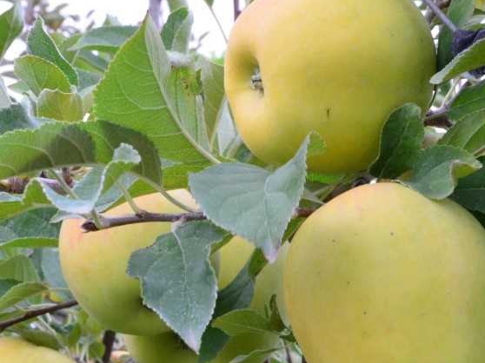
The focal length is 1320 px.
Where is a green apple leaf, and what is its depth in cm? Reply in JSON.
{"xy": [252, 199], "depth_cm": 41.8}
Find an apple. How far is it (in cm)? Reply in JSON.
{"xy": [399, 313], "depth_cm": 44.7}
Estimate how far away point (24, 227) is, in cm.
62.6
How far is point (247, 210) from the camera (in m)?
0.414
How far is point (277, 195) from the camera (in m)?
0.411
